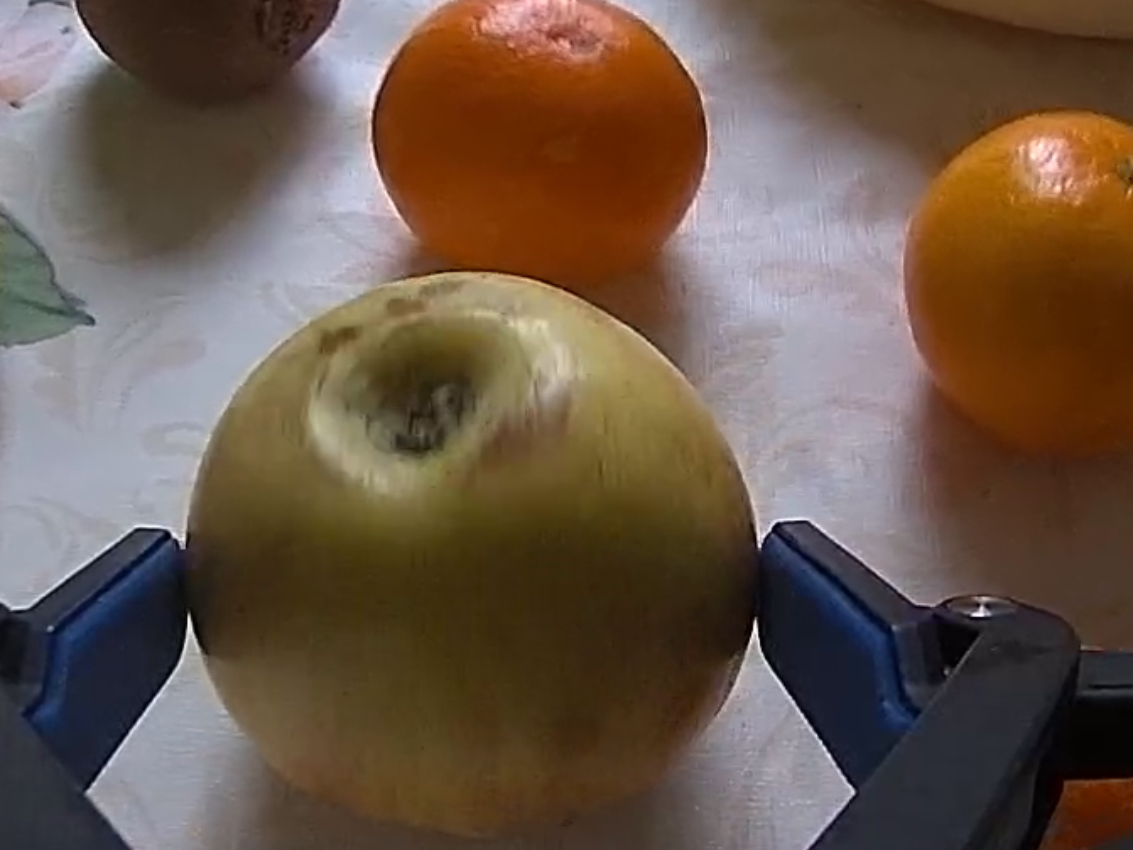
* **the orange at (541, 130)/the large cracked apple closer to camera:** the large cracked apple
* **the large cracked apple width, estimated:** 62 mm
